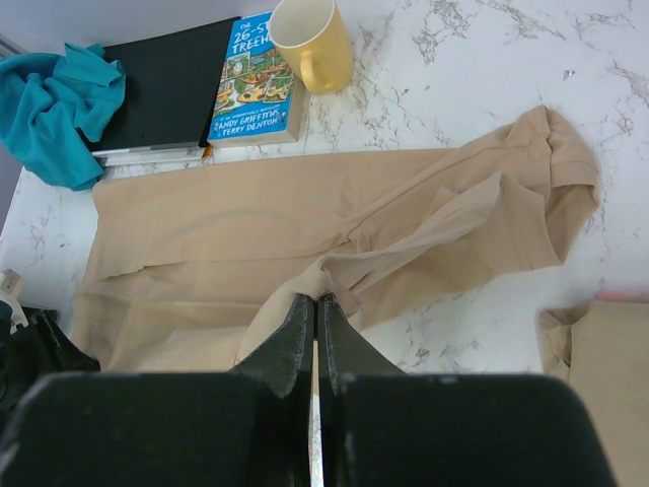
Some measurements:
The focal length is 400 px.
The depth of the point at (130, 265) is 55.4 centimetres.
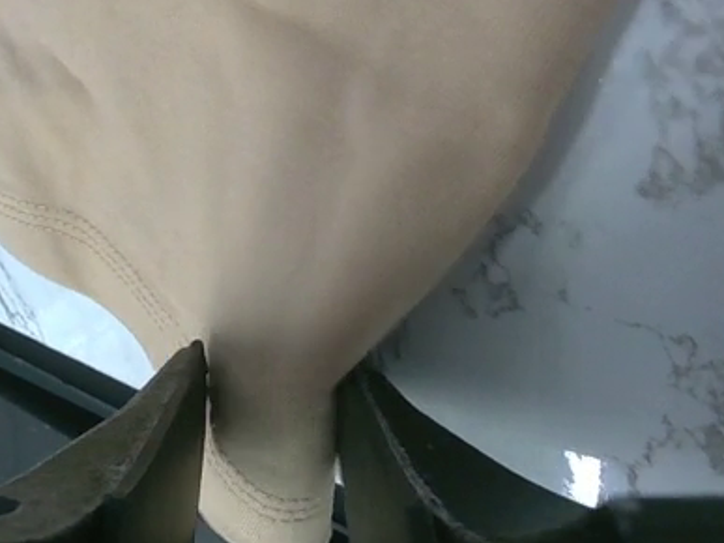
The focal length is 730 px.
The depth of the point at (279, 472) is 14.5 centimetres.
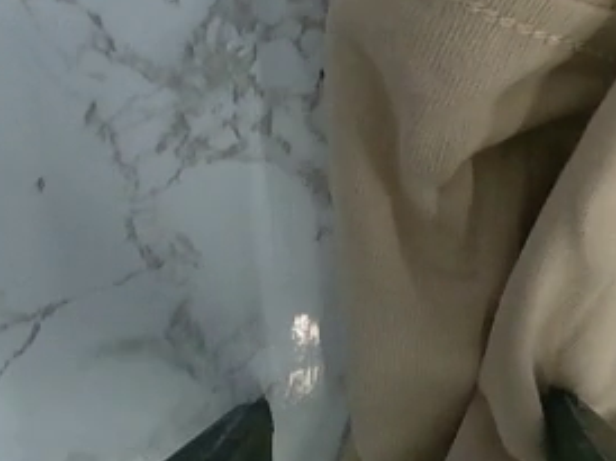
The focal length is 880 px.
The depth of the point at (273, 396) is 15.1 centimetres.
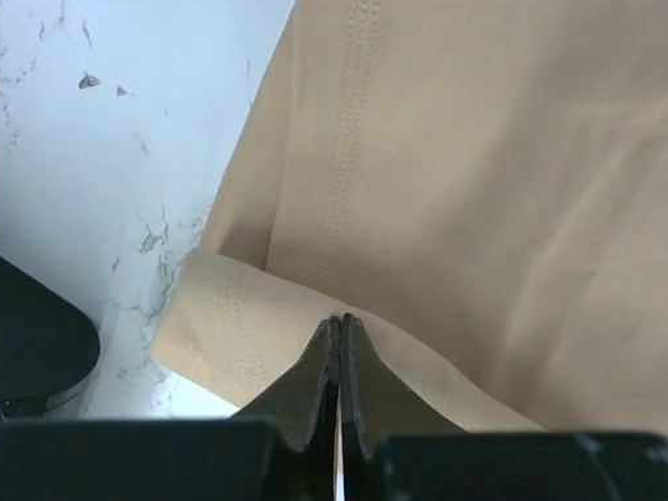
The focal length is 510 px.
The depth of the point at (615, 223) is 15.5 centimetres.
